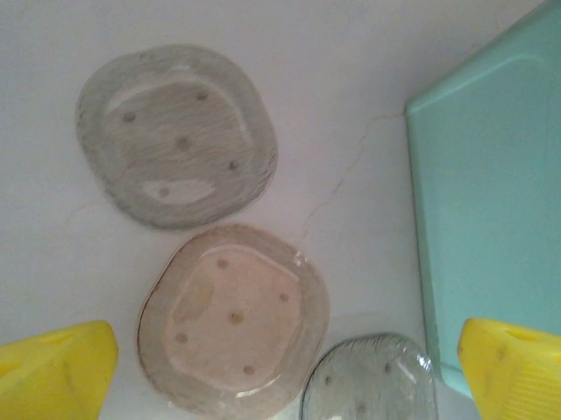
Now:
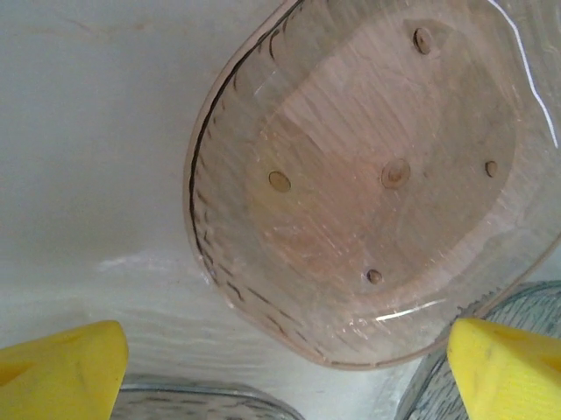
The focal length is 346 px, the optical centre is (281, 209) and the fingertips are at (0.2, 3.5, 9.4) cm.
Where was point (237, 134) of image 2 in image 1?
[155, 326]
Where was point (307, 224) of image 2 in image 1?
[202, 354]
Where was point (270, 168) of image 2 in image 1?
[175, 334]
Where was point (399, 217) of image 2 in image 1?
[247, 335]
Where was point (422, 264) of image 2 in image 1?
[270, 355]
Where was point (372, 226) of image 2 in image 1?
[236, 344]
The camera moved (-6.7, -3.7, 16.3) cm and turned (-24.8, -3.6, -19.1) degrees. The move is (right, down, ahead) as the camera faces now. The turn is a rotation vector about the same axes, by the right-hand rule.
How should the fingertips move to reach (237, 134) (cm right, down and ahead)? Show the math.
In image 1: (155, 326)
Lens distortion: small
Without the rotation = (155, 326) rotated by (24.8, 3.6, 19.1) degrees = (176, 132)
Parallax in x = 176 - 237 = -61 px
Pixels from centre = 176 - 281 = -105 px
Depth = (focal length · move right - pixels from centre · move ahead) / parallax = (346 · (-6.7) - (-105) · 16.3) / (-61) = (-2318.2 - (-1711.5)) / (-61) = -606.7 / (-61) = 9.9 cm
Right of the camera = (x - centre x) · depth / focal length = (237 - 281) · 9.9 / 346 = -1.3 cm
Down from the camera = (y - centre y) · depth / focal length = (134 - 209) · 9.9 / 346 = -2.1 cm
From the fingertips = (right, down, depth) - fingertips = (-1.3, -2.1, 9.9) - (0.2, 3.5, 9.4) = (-1.5, -5.6, 0.5) cm
Would closing now pinch that exact spot? no
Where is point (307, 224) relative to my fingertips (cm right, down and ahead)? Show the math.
In image 1: (202, 354)
Lens distortion: small
Without the rotation = (202, 354) rotated by (24.8, 3.6, 19.1) degrees = (213, 171)
Parallax in x = 213 - 307 = -94 px
Pixels from centre = 213 - 281 = -68 px
Depth = (focal length · move right - pixels from centre · move ahead) / parallax = (346 · (-6.7) - (-68) · 16.3) / (-94) = (-2318.2 - (-1108.4)) / (-94) = -1209.8 / (-94) = 12.9 cm
Right of the camera = (x - centre x) · depth / focal length = (307 - 281) · 12.9 / 346 = 1.0 cm
Down from the camera = (y - centre y) · depth / focal length = (224 - 209) · 12.9 / 346 = 0.6 cm
From the fingertips = (right, down, depth) - fingertips = (1.0, 0.6, 12.9) - (0.2, 3.5, 9.4) = (0.8, -2.9, 3.5) cm
Would closing now pinch that exact spot? no
